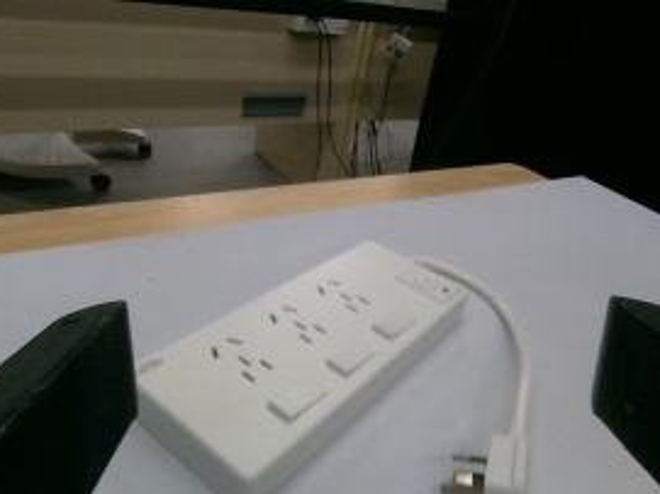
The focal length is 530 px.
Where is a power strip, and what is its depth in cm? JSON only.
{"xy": [261, 383], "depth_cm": 25.7}
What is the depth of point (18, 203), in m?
1.640
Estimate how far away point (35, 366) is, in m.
0.073
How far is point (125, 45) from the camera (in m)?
1.290
